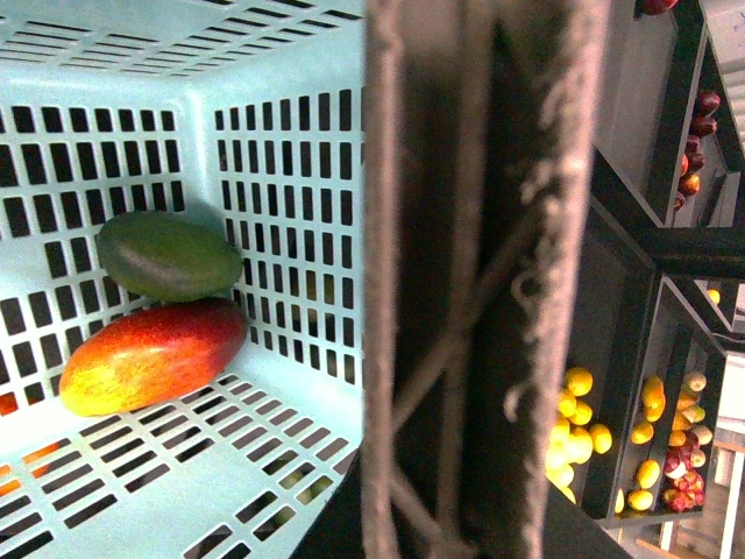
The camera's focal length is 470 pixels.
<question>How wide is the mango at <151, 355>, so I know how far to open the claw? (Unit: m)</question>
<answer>0.056 m, roughly.</answer>
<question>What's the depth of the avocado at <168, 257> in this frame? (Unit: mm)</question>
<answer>Around 262 mm.</answer>
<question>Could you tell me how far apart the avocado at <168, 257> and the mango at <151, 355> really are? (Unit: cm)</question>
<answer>Best guess: 5.6 cm.</answer>
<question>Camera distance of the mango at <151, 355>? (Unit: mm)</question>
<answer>Depth: 263 mm.</answer>
